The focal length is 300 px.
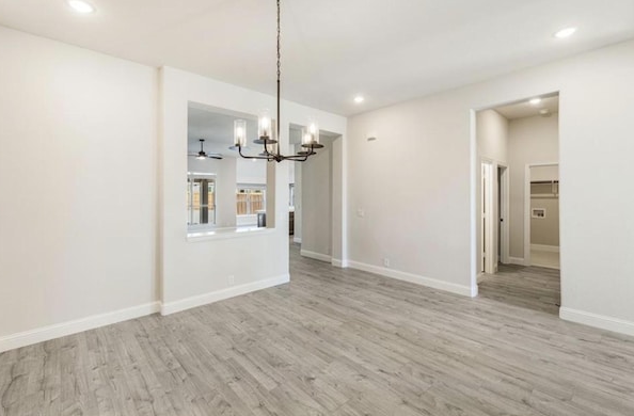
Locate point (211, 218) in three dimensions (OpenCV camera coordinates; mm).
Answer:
(-3773, 364, 10557)

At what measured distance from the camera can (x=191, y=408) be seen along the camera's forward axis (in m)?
2.01

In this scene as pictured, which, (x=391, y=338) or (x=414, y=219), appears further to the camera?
(x=414, y=219)

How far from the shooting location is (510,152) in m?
6.48

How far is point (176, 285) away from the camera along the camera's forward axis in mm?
3659

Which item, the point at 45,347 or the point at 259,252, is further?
the point at 259,252

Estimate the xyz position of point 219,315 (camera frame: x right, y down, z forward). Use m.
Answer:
(-1.18, 1.29, 3.57)

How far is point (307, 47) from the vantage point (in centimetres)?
315

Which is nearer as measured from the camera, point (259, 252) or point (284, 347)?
point (284, 347)

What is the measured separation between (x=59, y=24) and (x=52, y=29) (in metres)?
0.15

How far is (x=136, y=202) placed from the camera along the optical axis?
136 inches

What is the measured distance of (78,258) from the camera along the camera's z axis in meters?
3.08

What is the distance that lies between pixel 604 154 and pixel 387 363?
3.18 m

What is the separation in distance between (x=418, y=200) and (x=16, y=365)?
16.5ft

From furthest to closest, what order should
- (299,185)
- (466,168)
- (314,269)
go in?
(299,185), (314,269), (466,168)

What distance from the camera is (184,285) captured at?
3.73 meters

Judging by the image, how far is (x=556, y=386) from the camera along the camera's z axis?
228 cm

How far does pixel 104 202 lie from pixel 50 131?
32.8 inches

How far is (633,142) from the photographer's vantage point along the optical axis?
3076mm

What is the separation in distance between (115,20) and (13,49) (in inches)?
42.1

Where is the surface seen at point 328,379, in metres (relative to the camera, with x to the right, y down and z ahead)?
(0.09, 1.34, 2.34)

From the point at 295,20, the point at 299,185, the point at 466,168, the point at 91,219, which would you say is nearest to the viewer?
the point at 295,20

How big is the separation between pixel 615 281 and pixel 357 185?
3.73 metres
